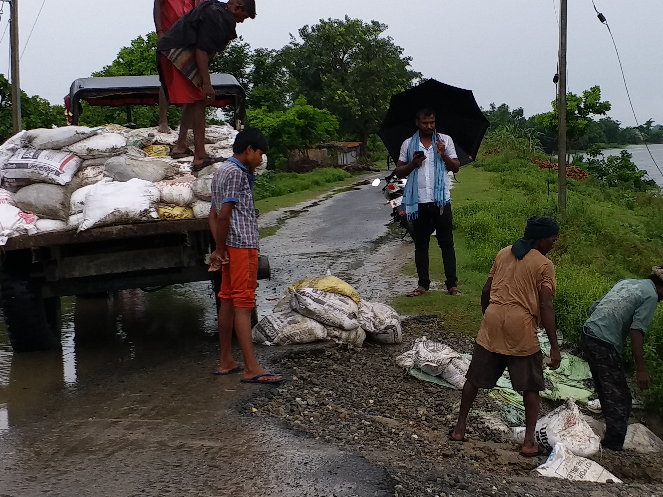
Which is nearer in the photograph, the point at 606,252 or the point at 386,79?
the point at 606,252

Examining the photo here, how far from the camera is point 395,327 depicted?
9.17 meters

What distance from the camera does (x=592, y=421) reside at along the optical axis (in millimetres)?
8345

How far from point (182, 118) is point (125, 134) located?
31.1 inches

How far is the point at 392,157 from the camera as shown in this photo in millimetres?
11098

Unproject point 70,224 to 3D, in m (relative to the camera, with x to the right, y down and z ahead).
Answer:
(-2.00, -0.20, 8.57)

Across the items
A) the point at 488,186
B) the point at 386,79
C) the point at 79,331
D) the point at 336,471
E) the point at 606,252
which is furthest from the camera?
the point at 386,79

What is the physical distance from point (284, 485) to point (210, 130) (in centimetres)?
518

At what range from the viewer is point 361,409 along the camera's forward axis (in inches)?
299

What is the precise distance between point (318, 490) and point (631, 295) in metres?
3.03

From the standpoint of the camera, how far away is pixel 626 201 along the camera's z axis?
1117 inches

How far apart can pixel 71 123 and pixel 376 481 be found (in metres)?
6.68

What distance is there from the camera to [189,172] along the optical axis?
9092mm

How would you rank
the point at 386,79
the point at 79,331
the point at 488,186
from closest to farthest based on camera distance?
the point at 79,331 → the point at 488,186 → the point at 386,79

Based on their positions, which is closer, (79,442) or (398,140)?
(79,442)

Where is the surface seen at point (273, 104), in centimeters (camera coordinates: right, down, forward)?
(-273, -705, 5188)

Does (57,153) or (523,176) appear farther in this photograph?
(523,176)

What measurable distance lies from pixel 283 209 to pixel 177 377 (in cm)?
1600

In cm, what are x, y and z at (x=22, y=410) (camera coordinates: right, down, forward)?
(-215, 114, 791)

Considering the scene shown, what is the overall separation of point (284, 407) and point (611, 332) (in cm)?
242

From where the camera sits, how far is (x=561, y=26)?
16.7m

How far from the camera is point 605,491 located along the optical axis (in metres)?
6.36

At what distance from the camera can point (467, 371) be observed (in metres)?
7.89
